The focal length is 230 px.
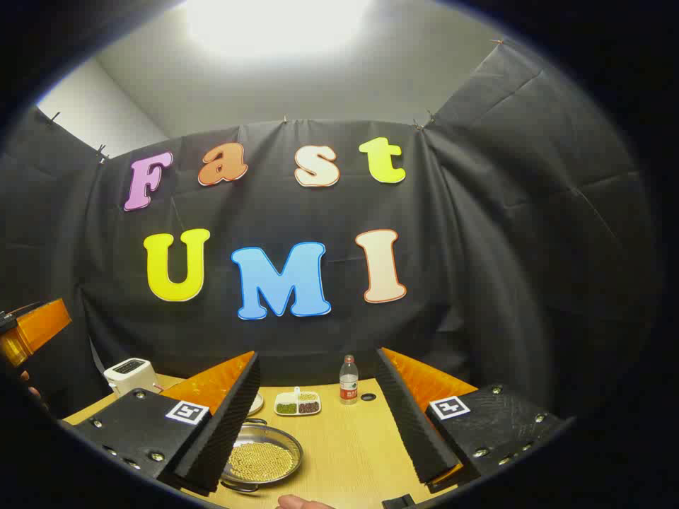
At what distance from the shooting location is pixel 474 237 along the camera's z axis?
2.378 ft

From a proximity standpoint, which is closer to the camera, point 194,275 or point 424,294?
point 194,275

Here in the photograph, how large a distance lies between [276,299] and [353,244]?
0.360 meters

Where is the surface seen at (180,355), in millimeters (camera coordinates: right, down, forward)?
(-640, 472, 675)

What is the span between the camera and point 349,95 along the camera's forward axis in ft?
5.687

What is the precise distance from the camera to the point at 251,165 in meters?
0.822

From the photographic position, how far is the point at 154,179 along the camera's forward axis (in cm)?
71.1

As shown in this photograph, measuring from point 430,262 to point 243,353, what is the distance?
834 mm

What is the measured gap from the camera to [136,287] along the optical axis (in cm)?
64.2

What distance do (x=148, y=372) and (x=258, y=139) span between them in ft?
3.883

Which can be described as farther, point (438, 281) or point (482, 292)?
point (438, 281)

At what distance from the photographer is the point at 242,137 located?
84.0 centimetres

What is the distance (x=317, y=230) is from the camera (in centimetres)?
82.7

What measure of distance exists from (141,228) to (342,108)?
2140 millimetres

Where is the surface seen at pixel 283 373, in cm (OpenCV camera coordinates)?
(-20.4, 52.8, 75.7)

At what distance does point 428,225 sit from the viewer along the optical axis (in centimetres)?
88.4
